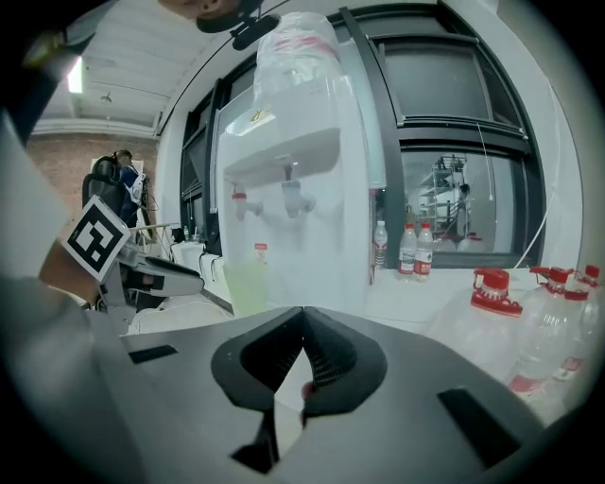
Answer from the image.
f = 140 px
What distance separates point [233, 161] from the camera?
9.5 in
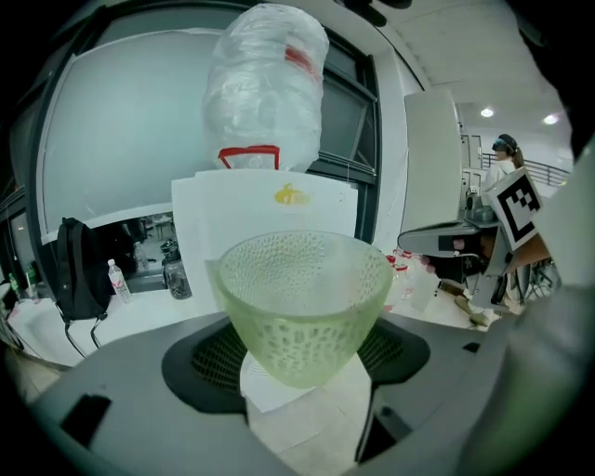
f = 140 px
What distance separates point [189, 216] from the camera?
4.9 in
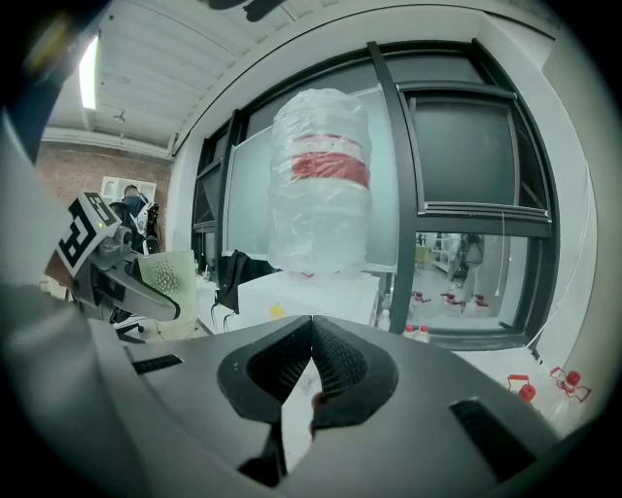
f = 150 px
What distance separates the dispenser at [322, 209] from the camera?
10.1 in
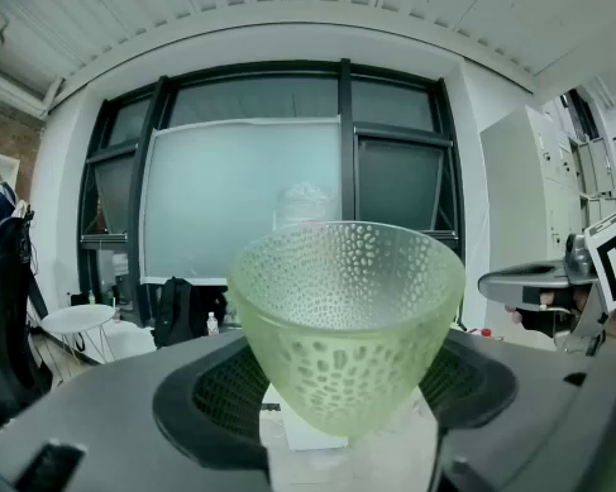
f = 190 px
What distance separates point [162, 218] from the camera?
53.2 in
